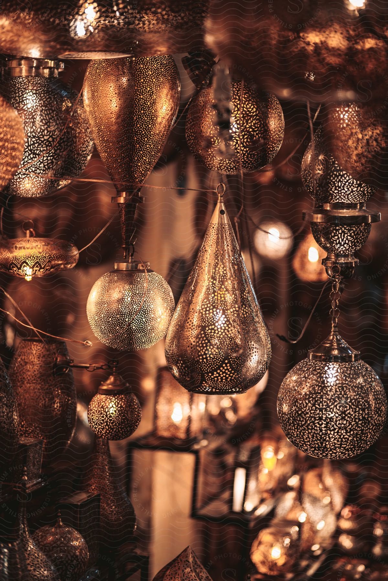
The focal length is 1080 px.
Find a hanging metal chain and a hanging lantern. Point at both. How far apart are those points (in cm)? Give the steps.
Hanging metal chain: pixel (335, 294), depth ≈ 225.6 cm
Hanging lantern: pixel (217, 320), depth ≈ 217.6 cm
Difference in the image plane ≈ 25.5 cm
Depth difference = 225.6 − 217.6 = 8.0 cm
Total distance = √(difference in the image plane² + depth difference²) = √(25.5² + 8.0²) = 26.7 cm
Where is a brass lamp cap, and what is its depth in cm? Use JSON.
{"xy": [334, 350], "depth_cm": 218.1}
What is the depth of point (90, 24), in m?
1.88
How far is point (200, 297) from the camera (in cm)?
219.8
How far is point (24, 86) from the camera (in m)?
2.35
